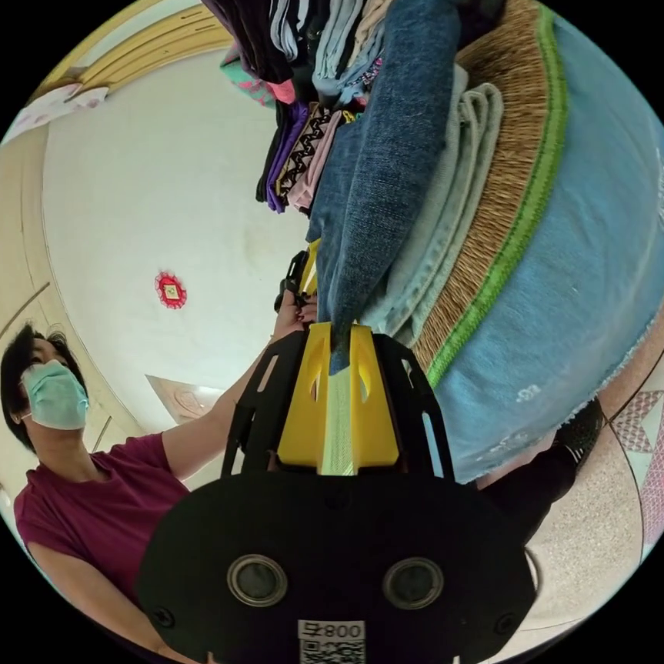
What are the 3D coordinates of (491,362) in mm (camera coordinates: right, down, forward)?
(136, 26, 155)

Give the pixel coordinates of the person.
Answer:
(97, 487)

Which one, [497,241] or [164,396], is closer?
[497,241]

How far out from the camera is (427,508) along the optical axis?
1.59 inches

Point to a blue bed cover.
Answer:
[605,264]

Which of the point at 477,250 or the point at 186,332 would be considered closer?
the point at 477,250

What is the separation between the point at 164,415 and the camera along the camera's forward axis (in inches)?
108.39

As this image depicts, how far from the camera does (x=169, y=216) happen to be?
998mm

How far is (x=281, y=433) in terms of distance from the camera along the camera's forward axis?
67 mm

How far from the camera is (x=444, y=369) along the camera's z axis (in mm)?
178

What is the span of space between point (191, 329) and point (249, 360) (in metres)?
0.572

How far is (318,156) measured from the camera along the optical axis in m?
0.505

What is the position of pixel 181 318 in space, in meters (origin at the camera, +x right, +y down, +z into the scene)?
(-1.206, -0.109, 1.506)

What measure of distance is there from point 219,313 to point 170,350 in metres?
0.818

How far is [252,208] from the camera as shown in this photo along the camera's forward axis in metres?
1.043

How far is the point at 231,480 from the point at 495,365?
0.201 metres

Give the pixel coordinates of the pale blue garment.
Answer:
[458, 179]

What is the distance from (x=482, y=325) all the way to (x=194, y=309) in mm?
1766

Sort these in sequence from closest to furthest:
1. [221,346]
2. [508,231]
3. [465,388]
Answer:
1. [508,231]
2. [465,388]
3. [221,346]

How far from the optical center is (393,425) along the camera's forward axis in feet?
0.224
